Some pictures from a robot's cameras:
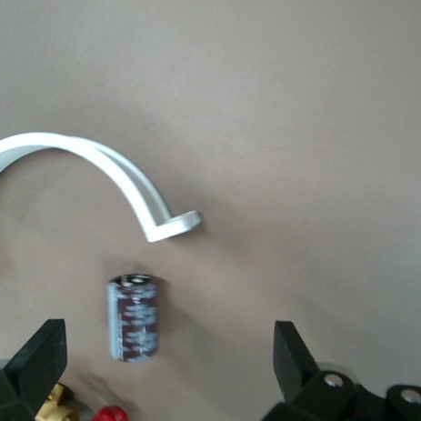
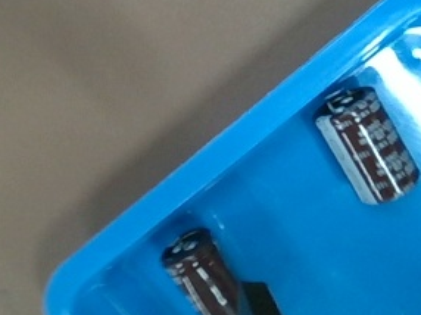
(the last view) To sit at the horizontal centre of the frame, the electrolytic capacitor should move left.
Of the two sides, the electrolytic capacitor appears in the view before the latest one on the left.
